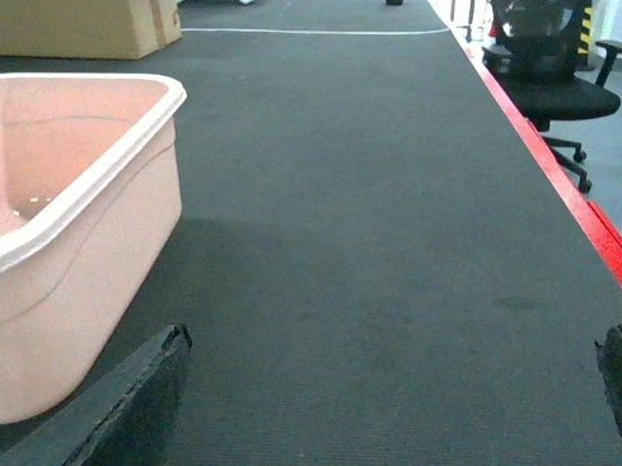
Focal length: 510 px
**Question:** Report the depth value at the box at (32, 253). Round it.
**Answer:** Approx. 0.27 m.

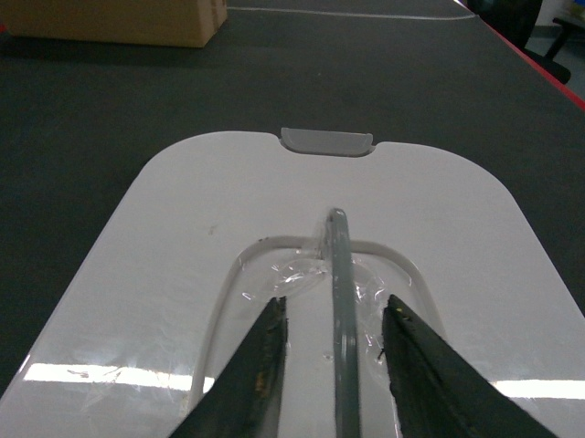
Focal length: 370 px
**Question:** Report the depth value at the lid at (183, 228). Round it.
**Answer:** Approx. 0.17 m.

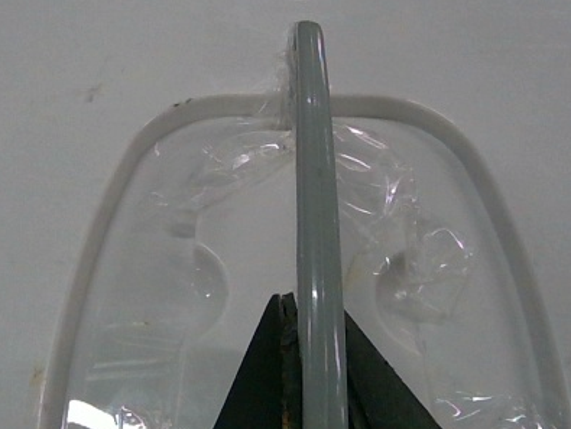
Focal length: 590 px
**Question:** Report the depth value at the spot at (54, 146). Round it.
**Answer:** Approx. 0.15 m.

